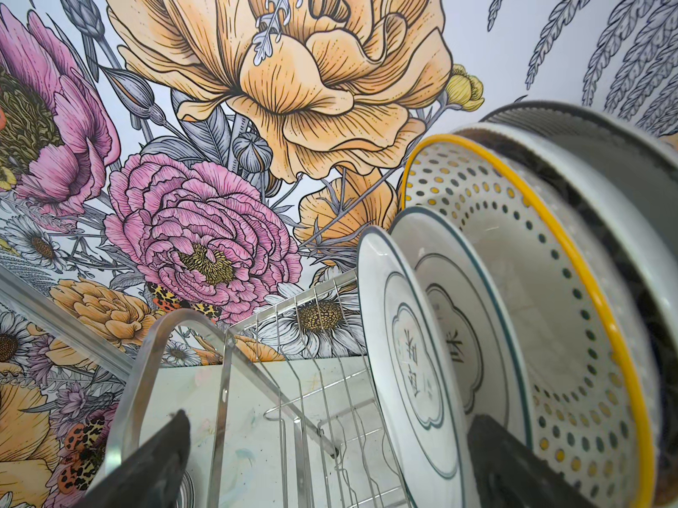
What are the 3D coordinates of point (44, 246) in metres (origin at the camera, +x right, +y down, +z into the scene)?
(-0.568, -0.014, 0.530)

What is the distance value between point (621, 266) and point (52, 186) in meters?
0.655

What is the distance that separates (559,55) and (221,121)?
0.358 m

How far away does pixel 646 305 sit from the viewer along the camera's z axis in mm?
90

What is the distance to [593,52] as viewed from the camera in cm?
27.7

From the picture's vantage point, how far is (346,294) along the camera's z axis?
511 mm

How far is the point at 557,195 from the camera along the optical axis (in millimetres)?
105

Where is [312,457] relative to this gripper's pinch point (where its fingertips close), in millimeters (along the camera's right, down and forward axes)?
(-44, 289, 404)

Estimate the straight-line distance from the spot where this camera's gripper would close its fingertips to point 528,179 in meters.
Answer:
0.109

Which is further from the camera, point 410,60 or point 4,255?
point 4,255

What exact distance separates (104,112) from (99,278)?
36.3cm

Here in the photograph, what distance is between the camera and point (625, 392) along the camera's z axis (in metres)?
0.085

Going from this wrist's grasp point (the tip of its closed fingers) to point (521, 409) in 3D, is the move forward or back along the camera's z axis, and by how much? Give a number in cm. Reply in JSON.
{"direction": "forward", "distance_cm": 2.0}

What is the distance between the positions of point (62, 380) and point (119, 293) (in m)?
0.292

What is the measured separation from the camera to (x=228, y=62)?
31.6cm

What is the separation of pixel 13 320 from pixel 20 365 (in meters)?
0.094

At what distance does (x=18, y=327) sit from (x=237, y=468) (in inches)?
22.83

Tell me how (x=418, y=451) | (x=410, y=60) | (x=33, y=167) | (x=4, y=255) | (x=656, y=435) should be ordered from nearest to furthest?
(x=656, y=435)
(x=418, y=451)
(x=410, y=60)
(x=33, y=167)
(x=4, y=255)

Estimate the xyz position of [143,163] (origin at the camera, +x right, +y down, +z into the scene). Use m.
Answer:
(-0.278, -0.119, 0.401)

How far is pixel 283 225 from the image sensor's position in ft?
1.430

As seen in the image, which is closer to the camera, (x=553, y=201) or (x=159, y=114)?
(x=553, y=201)

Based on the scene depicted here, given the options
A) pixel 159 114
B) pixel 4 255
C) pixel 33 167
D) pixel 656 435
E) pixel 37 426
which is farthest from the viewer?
pixel 37 426

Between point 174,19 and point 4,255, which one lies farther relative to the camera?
point 4,255

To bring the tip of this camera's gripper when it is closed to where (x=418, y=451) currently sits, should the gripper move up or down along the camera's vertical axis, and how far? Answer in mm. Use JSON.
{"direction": "down", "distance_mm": 72}

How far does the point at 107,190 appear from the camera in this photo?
435mm

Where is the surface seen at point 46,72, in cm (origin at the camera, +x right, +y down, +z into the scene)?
(-35.1, -20.5, 34.2)

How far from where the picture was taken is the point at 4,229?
51.4cm
